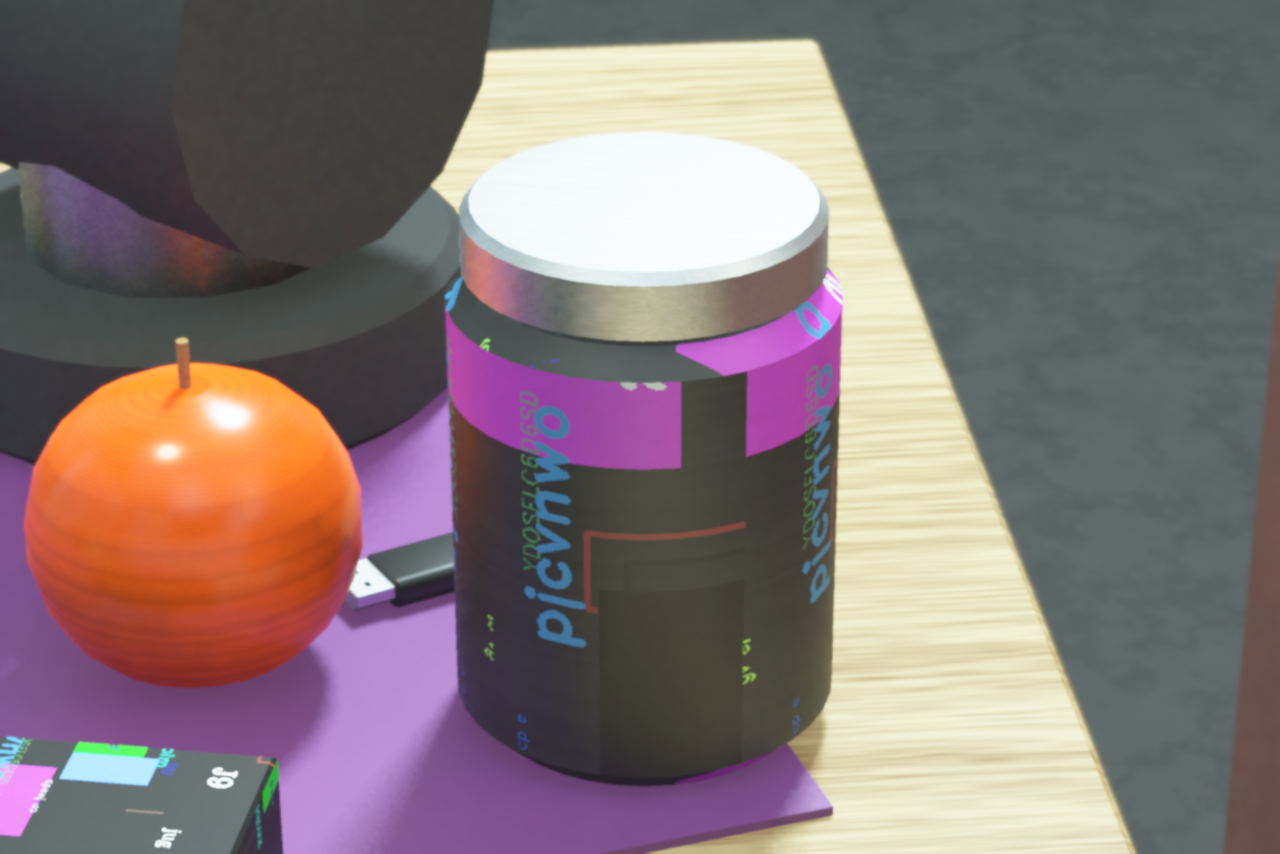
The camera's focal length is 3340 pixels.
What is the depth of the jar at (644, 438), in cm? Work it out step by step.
Physical size ≈ 12.8 cm
Edge pixels: (644, 133), (644, 786)
Apparent size = 786 - 133 = 653 px
Distance = focal length · physical size / apparent size = 3340 · 12.8 / 653 = 65.5 cm
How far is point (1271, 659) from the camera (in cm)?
112.3
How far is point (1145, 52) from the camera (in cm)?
335.2
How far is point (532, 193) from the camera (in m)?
0.636
